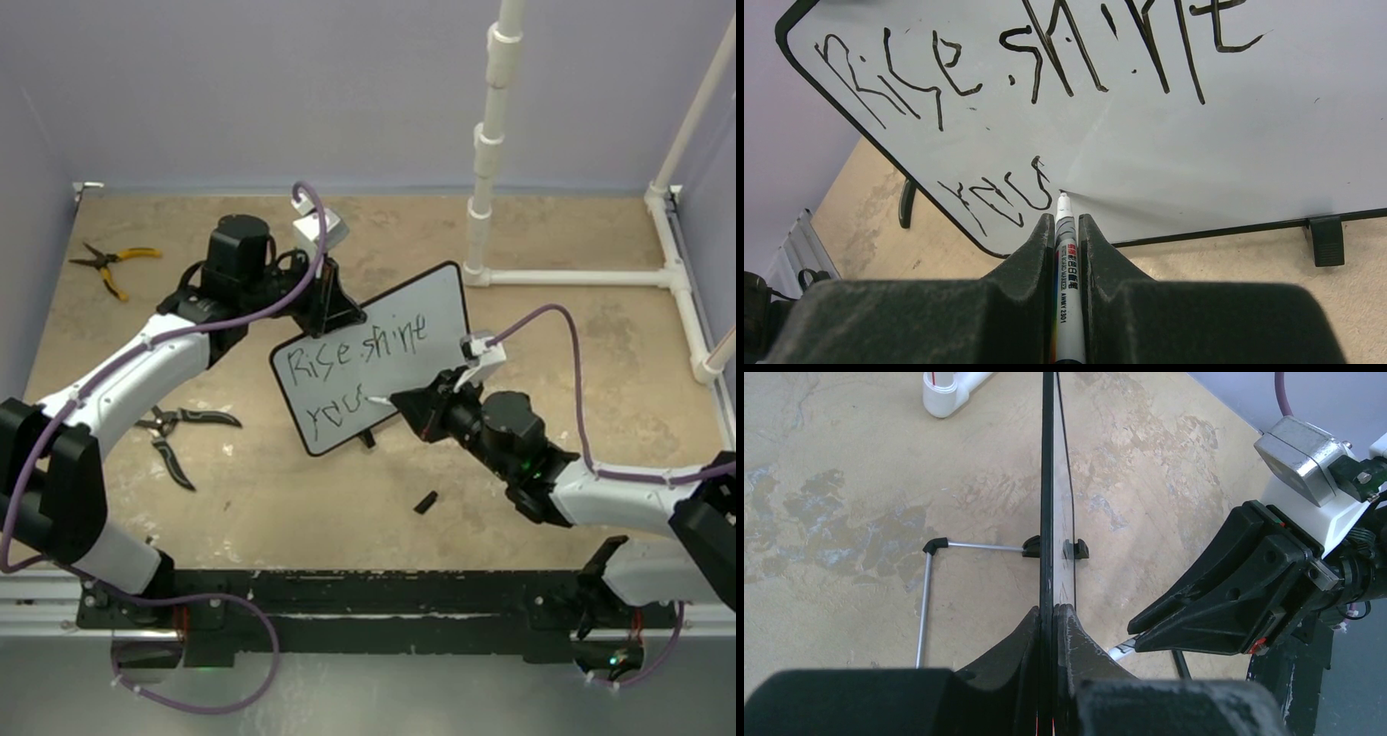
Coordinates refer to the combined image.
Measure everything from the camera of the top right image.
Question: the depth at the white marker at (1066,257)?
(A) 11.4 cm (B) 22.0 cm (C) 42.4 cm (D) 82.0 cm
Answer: A

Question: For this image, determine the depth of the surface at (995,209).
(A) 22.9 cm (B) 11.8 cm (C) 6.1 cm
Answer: A

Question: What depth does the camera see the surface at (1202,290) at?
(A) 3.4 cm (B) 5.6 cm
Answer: A

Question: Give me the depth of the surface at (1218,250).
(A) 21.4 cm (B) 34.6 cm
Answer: A

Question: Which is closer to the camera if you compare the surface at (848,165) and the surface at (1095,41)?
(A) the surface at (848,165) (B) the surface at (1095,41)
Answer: B

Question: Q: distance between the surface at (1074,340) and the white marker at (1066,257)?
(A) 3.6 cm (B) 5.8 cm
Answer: A

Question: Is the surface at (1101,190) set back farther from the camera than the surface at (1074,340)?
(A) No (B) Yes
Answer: B

